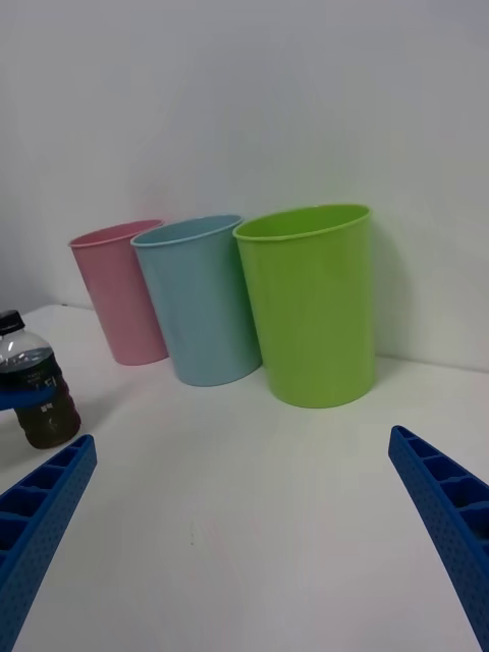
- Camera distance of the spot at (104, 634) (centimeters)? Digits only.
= 30.7
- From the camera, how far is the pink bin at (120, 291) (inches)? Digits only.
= 25.3
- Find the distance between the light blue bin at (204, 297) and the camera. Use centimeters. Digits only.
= 53.1
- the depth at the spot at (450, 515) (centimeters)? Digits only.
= 10.4
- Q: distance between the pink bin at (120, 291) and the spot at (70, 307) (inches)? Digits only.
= 19.7
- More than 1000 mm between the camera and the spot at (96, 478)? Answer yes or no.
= no
